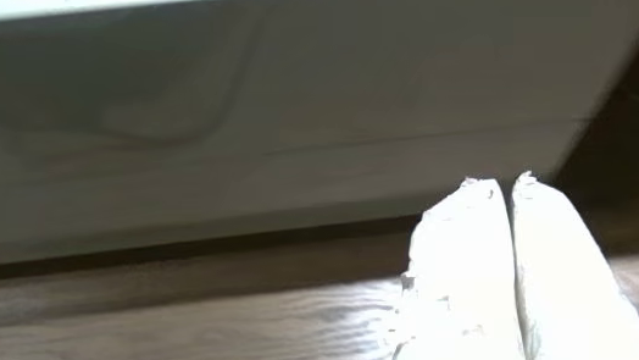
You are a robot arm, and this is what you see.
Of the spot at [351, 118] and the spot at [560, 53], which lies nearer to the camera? spot at [560, 53]
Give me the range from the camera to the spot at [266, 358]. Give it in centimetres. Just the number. 96.0
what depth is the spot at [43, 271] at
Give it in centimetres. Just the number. 101.9
